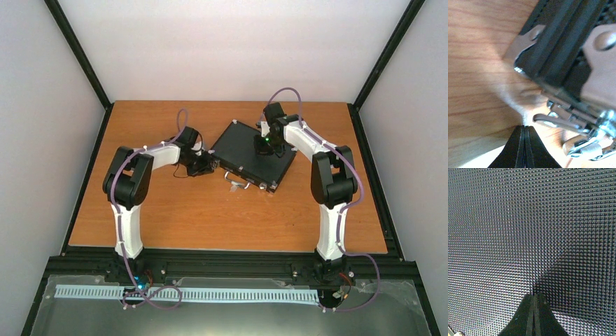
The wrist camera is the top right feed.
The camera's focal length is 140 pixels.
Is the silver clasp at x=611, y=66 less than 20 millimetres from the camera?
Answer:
No.
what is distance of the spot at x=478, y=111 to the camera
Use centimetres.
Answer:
Approx. 7 centimetres.
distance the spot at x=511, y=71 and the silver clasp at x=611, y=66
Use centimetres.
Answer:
Approx. 5 centimetres.
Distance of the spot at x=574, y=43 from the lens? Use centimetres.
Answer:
Approx. 4 centimetres.
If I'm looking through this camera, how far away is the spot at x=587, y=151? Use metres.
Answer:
Approx. 0.16 metres.
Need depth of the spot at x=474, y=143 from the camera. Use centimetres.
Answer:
Approx. 8 centimetres.
